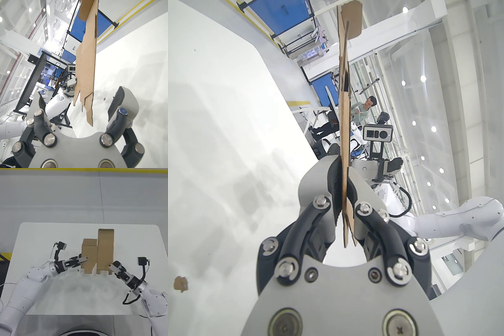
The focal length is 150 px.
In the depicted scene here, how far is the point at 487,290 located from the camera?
27.9 cm

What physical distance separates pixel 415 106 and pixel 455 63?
2206 millimetres

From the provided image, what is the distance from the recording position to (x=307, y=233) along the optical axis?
7.7 centimetres

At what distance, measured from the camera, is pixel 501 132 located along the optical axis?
280.9 cm

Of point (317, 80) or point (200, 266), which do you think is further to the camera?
point (317, 80)

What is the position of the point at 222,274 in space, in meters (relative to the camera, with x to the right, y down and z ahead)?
(-0.117, 0.110, 0.153)

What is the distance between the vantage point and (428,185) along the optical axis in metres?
5.637

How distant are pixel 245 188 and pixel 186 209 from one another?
8.7 centimetres

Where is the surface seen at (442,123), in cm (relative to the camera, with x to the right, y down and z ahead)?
(306.0, -129.4, 414.9)

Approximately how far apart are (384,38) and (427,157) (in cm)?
397.0

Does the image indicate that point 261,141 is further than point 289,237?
Yes

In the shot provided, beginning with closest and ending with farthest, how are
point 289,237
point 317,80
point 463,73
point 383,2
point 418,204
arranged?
1. point 289,237
2. point 463,73
3. point 383,2
4. point 317,80
5. point 418,204

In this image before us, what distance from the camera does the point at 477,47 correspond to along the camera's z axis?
97.46 inches

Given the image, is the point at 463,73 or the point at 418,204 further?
the point at 418,204

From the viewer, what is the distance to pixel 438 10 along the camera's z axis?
2358mm

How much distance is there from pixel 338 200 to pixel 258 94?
0.408m

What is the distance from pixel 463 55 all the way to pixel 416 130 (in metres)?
2.903

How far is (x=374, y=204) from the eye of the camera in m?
0.094

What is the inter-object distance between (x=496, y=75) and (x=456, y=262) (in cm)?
604.3

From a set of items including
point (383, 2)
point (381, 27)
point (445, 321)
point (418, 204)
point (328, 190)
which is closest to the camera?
point (328, 190)

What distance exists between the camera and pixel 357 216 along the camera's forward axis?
8.6 cm

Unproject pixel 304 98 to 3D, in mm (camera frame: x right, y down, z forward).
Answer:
(-829, -1840, 4029)

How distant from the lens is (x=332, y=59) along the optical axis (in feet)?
14.106
